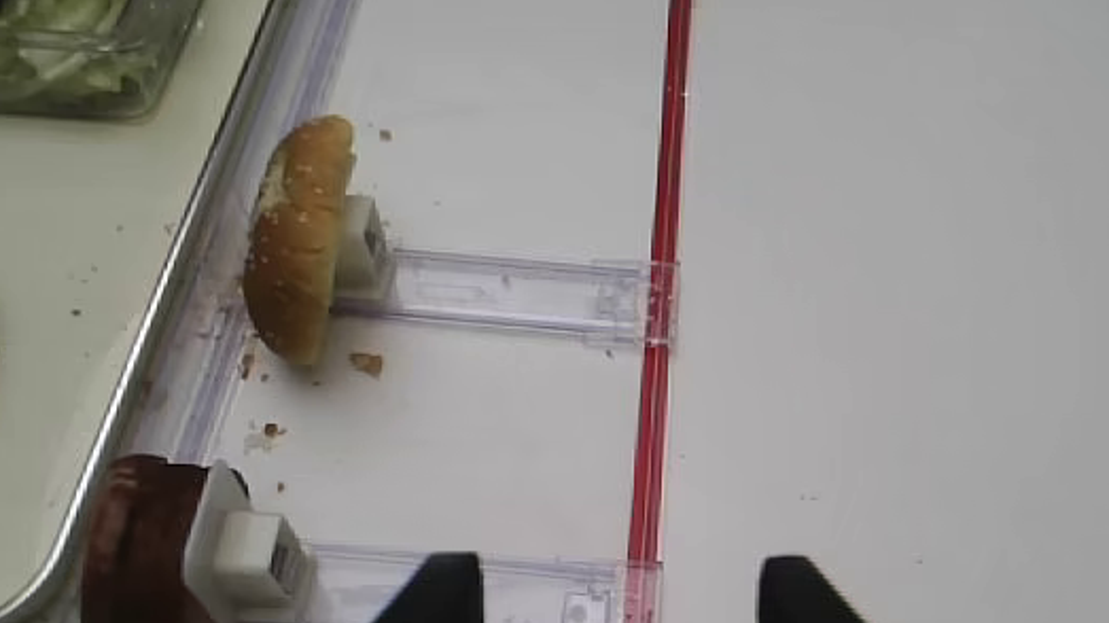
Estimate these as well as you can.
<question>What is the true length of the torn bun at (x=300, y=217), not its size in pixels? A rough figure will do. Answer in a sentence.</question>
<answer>The longest side of the torn bun at (x=300, y=217) is approximately 8 centimeters.</answer>
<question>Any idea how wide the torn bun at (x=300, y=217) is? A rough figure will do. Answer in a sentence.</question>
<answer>The span of the torn bun at (x=300, y=217) from edge to edge is 3 centimeters.</answer>
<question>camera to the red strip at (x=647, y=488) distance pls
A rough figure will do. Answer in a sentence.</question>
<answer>From the lens, the red strip at (x=647, y=488) is about 38 centimeters away.</answer>
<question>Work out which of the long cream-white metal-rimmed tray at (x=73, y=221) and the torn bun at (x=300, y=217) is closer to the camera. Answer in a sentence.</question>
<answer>Between the long cream-white metal-rimmed tray at (x=73, y=221) and the torn bun at (x=300, y=217), the one more in the foreground is the torn bun.</answer>
